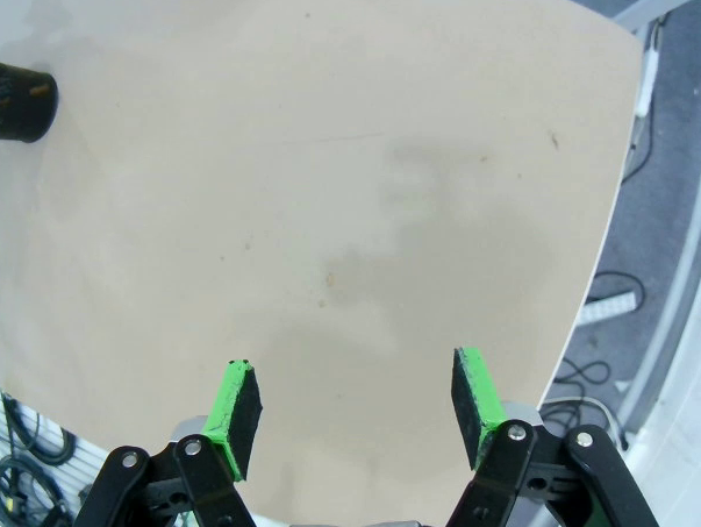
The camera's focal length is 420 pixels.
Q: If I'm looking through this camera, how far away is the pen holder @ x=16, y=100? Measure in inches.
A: 11 inches.
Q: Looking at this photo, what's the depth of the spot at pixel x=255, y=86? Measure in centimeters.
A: 33 centimeters.
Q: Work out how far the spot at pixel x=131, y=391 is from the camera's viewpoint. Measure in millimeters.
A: 389 millimeters.
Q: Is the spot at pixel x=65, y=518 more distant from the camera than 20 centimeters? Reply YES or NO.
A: YES.
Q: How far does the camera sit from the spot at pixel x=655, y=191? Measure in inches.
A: 45 inches.
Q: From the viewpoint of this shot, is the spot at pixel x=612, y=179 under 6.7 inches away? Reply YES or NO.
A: NO.
